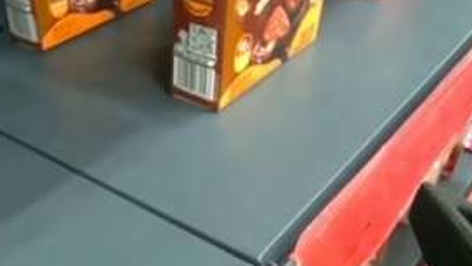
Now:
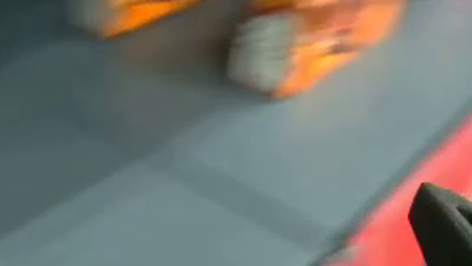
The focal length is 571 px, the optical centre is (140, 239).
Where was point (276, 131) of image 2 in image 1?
[214, 142]
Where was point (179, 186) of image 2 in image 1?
[114, 206]
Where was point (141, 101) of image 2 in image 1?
[75, 117]
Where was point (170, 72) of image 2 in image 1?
[105, 84]
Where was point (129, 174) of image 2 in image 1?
[61, 196]
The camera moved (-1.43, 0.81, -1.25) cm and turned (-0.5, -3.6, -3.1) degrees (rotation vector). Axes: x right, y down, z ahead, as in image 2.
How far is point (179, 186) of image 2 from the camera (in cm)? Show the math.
In image 1: (114, 206)
Lens distortion: small
With the camera's turn undone = (114, 206) rotated by (0.5, 3.6, 3.1) degrees = (152, 201)
Disparity in x = 152 − 179 = -27 px
Pixels from centre = 152 − 140 = 12 px
Depth = (focal length × move right − pixels from centre × move ahead) ÷ disparity = (571 × (-1.43) − 12 × (-1.25)) ÷ (-27) = (-816.53 − (-15)) ÷ (-27) = -801.53 ÷ (-27) = 29.7 cm
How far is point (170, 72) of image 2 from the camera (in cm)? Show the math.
In image 1: (105, 84)
Lens distortion: small
With the camera's turn undone = (105, 84) rotated by (0.5, 3.6, 3.1) degrees = (149, 78)
Disparity in x = 149 − 170 = -21 px
Pixels from centre = 149 − 140 = 9 px
Depth = (focal length × move right − pixels from centre × move ahead) ÷ disparity = (571 × (-1.43) − 9 × (-1.25)) ÷ (-21) = (-816.53 − (-11.25)) ÷ (-21) = -805.28 ÷ (-21) = 38.3 cm
